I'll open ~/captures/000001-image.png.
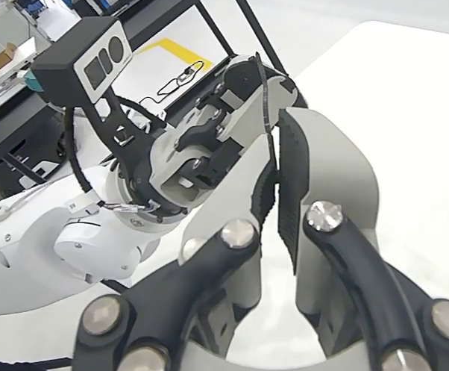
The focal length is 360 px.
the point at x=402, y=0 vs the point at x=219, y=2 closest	The point at x=402, y=0
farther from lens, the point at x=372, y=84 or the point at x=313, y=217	The point at x=372, y=84
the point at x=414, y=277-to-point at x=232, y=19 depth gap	93.0 in
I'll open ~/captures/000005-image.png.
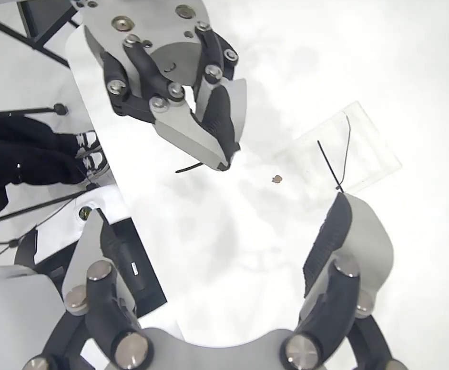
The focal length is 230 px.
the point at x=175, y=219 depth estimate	14.3 in
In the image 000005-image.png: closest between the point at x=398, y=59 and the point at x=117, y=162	The point at x=398, y=59
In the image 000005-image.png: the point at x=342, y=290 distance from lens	2.7 in
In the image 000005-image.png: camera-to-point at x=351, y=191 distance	11.8 in
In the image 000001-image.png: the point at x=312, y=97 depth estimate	22.8 in
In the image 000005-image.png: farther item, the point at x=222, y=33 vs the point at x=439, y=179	The point at x=222, y=33
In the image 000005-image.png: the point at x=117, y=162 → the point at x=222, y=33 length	10.6 in
